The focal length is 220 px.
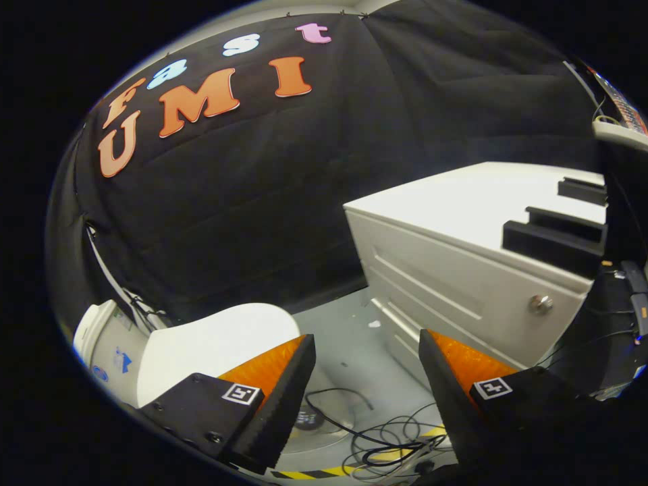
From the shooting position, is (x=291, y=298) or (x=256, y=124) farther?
(x=291, y=298)

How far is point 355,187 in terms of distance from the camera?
1.020 m

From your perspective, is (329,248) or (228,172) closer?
(228,172)

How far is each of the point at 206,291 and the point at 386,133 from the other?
133.8 centimetres

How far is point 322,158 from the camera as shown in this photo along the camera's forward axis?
93.5 cm

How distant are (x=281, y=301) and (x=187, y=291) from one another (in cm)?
56.7

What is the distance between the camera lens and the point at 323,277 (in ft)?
3.827

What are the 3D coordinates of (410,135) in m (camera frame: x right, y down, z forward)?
(0.420, -0.652, 0.935)

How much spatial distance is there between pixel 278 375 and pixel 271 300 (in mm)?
1122

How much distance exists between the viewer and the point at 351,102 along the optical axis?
2.752ft

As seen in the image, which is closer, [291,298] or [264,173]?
[264,173]

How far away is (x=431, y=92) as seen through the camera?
69.9 centimetres

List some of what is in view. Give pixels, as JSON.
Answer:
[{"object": "white tank", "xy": [104, 339]}, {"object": "white toilet lid", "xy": [210, 348]}, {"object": "white cabinet", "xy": [468, 271]}, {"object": "round metal knob", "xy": [541, 303]}]

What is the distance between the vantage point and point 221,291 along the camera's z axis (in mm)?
1066

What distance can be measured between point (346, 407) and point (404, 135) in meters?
1.307

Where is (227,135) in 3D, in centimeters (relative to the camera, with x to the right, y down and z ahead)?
(-45.4, -53.5, 77.8)

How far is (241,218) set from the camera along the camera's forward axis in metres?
0.949

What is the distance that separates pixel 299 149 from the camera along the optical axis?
0.892m
